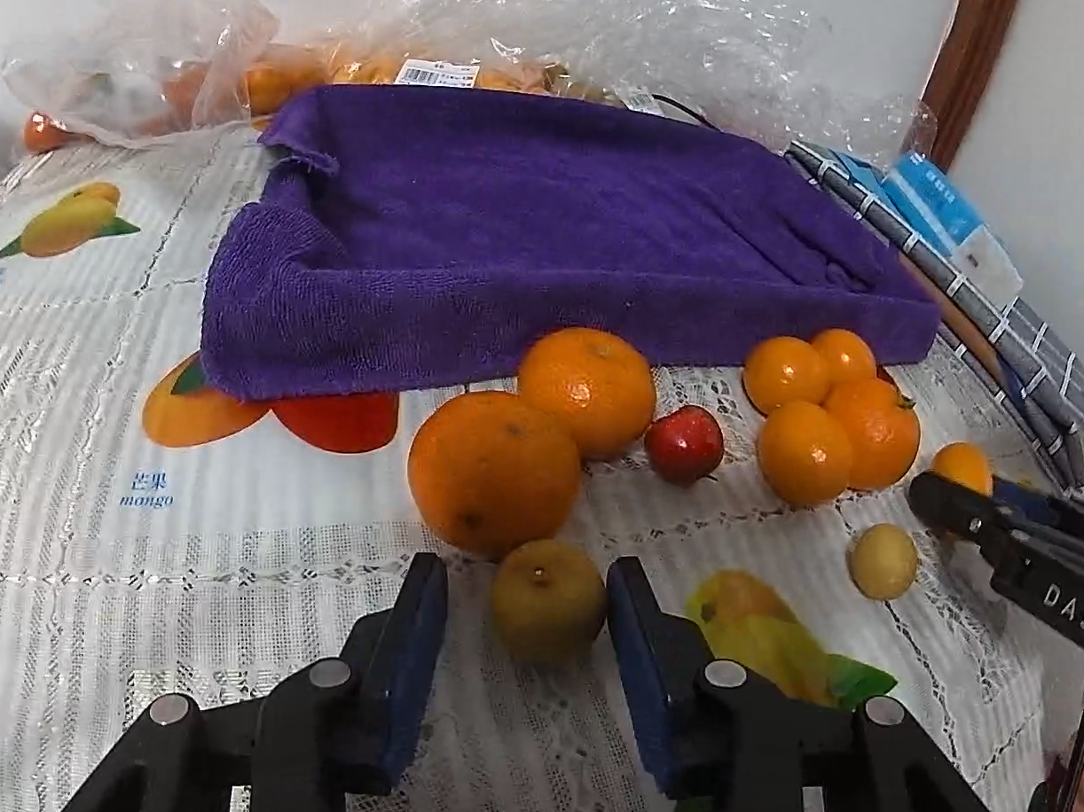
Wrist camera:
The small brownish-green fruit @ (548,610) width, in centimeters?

2.5 cm

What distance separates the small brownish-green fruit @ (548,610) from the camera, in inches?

4.2 in

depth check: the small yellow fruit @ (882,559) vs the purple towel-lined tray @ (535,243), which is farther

the purple towel-lined tray

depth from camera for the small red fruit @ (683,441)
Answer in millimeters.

153 mm

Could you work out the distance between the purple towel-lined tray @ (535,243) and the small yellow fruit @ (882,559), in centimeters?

18.5 cm

